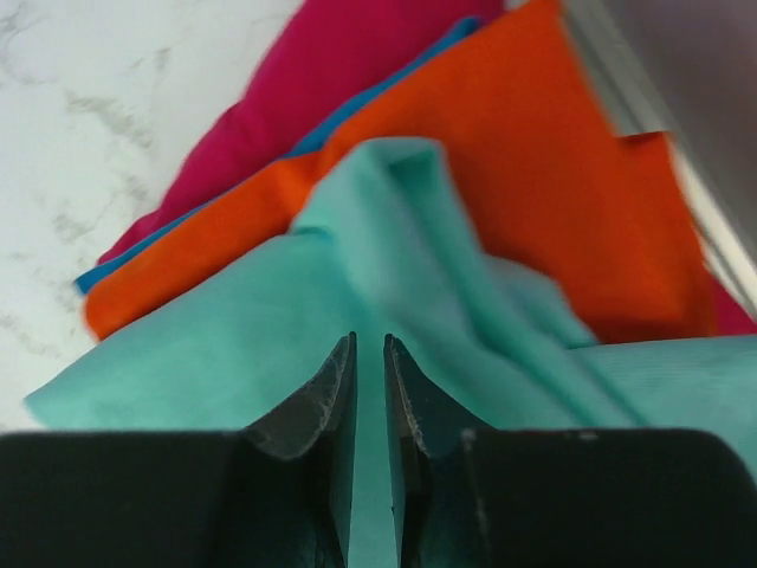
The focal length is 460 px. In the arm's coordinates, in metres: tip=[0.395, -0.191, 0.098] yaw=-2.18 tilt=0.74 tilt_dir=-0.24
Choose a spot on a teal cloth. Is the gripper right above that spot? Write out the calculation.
Teal cloth: pixel (380, 257)
Spot straight below the gripper: (377, 342)
Gap right in the image ≈ 0.003 m
Gap up in the image ≈ 0.030 m
Image right, in the arm's axes = (cos(yaw), sin(yaw)) = (cos(-2.18), sin(-2.18)) = (-0.572, -0.820)
Image up, in the arm's axes = (-sin(yaw), cos(yaw)) = (0.820, -0.572)
Move = gap right * image right + gap up * image up = 0.003 * (-0.572, -0.820) + 0.030 * (0.820, -0.572) = (0.023, -0.020) m
New position = tip + move = (0.395, -0.191) + (0.023, -0.020) = (0.418, -0.211) m
Distance to move = sqrt(0.023^2 + (-0.020)^2) = 0.030 m
Lined up (within 0.02 m)? 0.030 >= 0.02, so no
